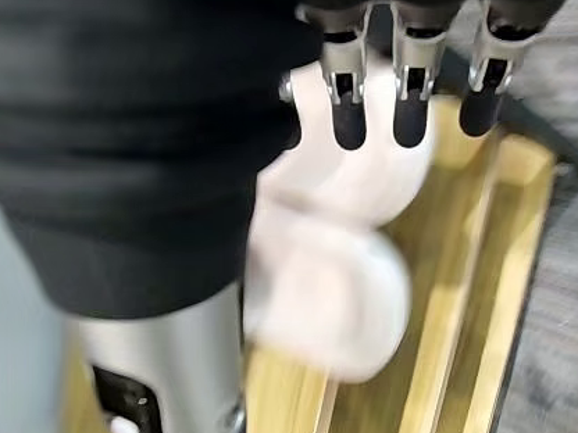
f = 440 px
[INFO] which farther pixel (x=264, y=421) or pixel (x=210, y=247): Pixel (x=264, y=421)
[INFO] pixel (x=274, y=362) camera range: 28.9 centimeters
[INFO] pixel (x=570, y=34) ↔ pixel (x=210, y=247) distance: 67.6 centimeters
[INFO] pixel (x=231, y=257) range from camera: 6.6 centimeters
[INFO] distance between pixel (x=274, y=362) and pixel (x=264, y=421): 4.2 centimeters
[INFO] pixel (x=570, y=34) or pixel (x=328, y=233) farther away: Pixel (x=570, y=34)
[INFO] range to pixel (x=135, y=52): 4.5 centimeters
